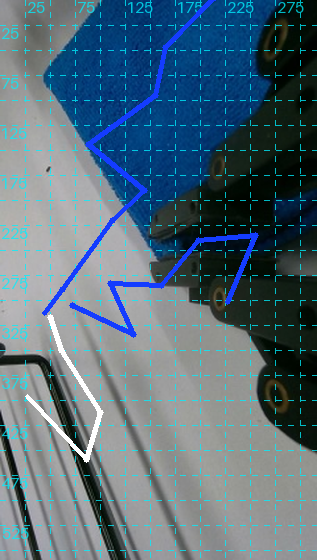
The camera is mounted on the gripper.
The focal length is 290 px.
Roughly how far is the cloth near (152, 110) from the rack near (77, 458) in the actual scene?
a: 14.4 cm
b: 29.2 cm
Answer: a: 14.4 cm
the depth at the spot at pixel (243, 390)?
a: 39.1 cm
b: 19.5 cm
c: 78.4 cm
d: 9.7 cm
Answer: d: 9.7 cm
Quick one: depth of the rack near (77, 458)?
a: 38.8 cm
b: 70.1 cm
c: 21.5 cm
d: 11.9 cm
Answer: d: 11.9 cm
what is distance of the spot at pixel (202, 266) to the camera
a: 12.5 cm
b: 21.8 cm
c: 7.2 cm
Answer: c: 7.2 cm
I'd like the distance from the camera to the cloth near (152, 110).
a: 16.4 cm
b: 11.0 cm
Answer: b: 11.0 cm
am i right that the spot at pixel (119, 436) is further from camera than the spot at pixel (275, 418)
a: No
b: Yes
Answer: b: Yes
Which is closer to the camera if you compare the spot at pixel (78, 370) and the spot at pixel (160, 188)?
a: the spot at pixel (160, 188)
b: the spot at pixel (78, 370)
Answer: a: the spot at pixel (160, 188)
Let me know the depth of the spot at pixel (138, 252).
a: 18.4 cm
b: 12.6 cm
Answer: b: 12.6 cm
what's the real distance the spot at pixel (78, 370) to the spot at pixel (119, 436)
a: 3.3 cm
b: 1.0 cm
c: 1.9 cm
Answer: a: 3.3 cm
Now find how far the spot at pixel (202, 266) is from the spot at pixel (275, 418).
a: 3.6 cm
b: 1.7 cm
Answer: a: 3.6 cm
